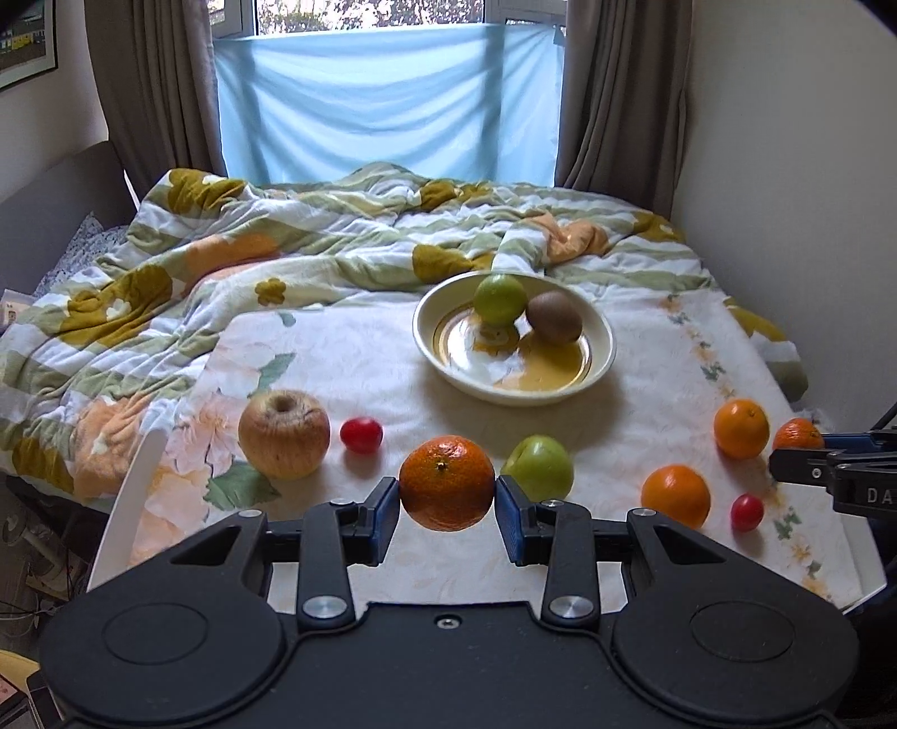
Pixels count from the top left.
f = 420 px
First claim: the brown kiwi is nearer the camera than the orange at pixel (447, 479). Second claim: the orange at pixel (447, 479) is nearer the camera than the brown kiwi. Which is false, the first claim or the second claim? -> the first claim
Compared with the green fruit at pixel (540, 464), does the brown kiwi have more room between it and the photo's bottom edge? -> yes
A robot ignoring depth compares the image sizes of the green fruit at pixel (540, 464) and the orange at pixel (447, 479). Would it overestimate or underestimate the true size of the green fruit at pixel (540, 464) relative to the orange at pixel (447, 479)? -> underestimate
